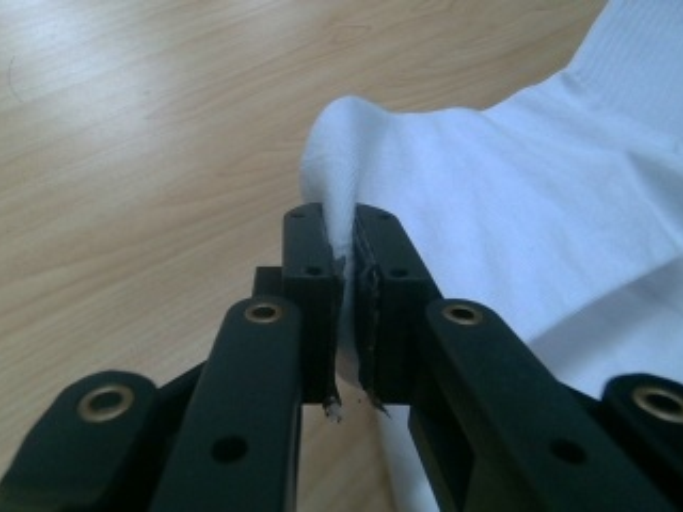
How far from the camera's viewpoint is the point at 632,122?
190 millimetres

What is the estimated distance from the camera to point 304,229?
101 mm

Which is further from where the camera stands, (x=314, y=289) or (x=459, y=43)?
(x=459, y=43)

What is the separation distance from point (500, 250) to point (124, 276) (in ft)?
0.459

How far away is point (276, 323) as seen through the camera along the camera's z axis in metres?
0.074

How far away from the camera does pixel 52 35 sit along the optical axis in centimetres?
25.9

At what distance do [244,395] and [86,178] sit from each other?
0.188m

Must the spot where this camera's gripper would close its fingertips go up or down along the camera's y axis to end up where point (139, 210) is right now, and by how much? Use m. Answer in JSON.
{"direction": "up", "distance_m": 0.022}

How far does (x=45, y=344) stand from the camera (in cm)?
16.1

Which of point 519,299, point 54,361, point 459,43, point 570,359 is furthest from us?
point 459,43

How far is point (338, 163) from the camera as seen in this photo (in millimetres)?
120

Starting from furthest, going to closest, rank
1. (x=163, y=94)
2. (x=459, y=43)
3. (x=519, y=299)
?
1. (x=459, y=43)
2. (x=163, y=94)
3. (x=519, y=299)

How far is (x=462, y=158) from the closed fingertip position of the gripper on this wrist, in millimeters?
76

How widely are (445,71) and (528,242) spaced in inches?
6.74

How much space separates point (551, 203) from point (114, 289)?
0.164 meters

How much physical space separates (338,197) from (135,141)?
0.152 metres

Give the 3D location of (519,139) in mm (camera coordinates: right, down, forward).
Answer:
(66, -44, 179)

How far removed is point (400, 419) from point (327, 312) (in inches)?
3.68

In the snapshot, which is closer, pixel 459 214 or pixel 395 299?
pixel 395 299

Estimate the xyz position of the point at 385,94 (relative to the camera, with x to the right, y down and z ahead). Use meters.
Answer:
(0.024, -0.090, 0.262)

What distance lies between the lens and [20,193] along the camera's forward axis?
0.642 feet

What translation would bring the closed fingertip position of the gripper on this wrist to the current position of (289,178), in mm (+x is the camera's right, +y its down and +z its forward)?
(-26, -39, 108)

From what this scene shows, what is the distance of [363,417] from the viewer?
0.163m

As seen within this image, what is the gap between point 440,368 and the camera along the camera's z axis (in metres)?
0.071

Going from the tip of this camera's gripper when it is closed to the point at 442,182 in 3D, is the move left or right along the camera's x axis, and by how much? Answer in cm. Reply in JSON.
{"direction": "right", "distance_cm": 3.2}

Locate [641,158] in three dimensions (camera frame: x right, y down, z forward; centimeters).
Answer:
(11.0, -3.6, 17.8)

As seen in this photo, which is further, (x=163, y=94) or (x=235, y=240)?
(x=163, y=94)
